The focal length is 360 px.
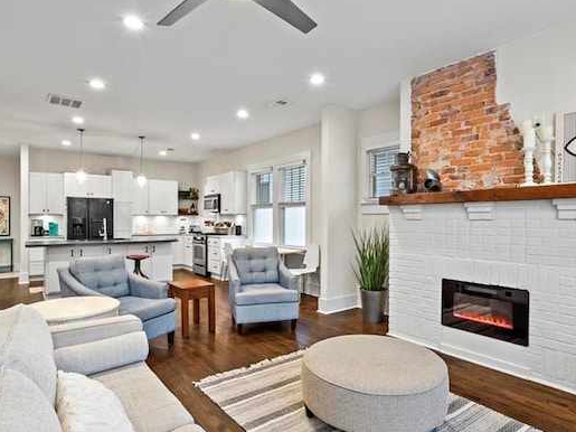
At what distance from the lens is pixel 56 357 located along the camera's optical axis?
6.27ft

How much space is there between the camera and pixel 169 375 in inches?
119

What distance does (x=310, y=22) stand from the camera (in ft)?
7.52

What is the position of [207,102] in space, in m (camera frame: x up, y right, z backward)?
(1.54, -1.08, -5.00)

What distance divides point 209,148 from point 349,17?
18.7 ft

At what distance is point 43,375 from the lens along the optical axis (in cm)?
136

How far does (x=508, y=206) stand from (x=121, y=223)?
8077 millimetres

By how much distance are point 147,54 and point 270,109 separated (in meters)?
2.02

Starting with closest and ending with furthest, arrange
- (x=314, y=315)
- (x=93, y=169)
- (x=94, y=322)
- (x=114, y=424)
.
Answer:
(x=114, y=424)
(x=94, y=322)
(x=314, y=315)
(x=93, y=169)

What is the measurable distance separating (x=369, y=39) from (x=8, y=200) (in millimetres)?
9305

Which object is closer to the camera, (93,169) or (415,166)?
(415,166)

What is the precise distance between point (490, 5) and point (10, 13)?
143 inches

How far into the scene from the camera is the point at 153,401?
172 cm

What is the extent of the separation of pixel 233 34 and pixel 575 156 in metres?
2.95

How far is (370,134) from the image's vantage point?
5.20m

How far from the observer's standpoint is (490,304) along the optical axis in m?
3.28

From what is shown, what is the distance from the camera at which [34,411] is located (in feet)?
3.22

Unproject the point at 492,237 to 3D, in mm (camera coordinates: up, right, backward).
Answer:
(-197, 1846, -3206)

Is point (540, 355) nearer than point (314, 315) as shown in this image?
Yes

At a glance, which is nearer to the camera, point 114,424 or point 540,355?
point 114,424

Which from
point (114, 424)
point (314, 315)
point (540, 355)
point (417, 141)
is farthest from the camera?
point (314, 315)

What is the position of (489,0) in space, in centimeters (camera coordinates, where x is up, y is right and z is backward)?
(156, 146, -262)

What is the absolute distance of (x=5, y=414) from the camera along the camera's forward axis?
0.91 metres
